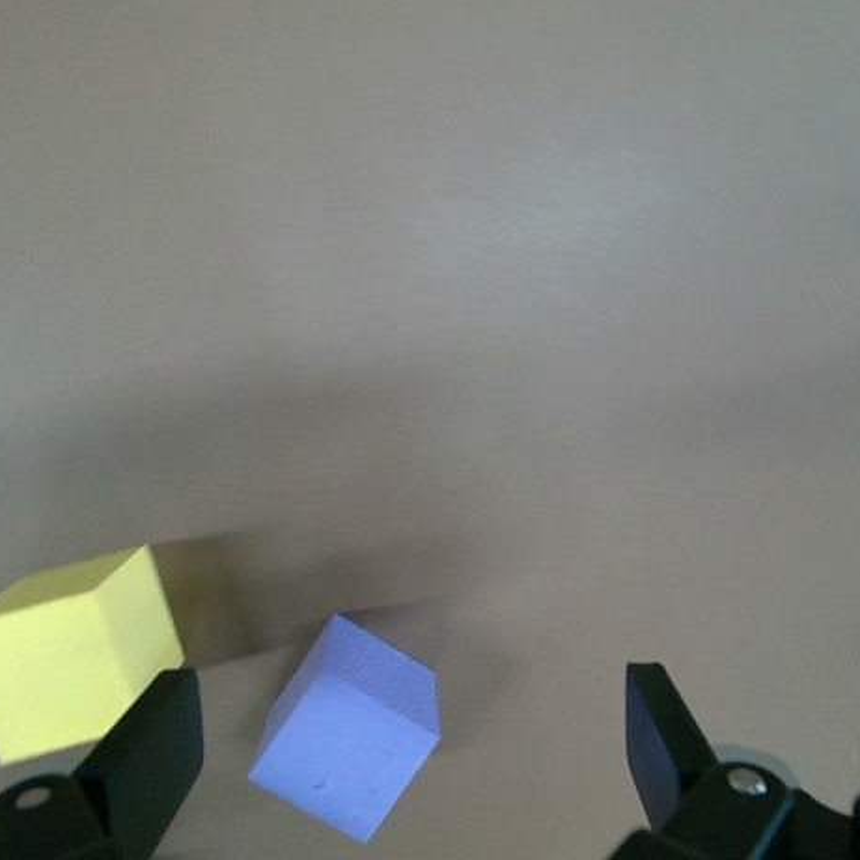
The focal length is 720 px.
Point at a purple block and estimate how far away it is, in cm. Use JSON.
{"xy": [346, 726], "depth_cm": 30.6}
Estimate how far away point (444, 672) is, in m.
0.369
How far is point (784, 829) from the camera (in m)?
0.096
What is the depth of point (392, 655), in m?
0.355
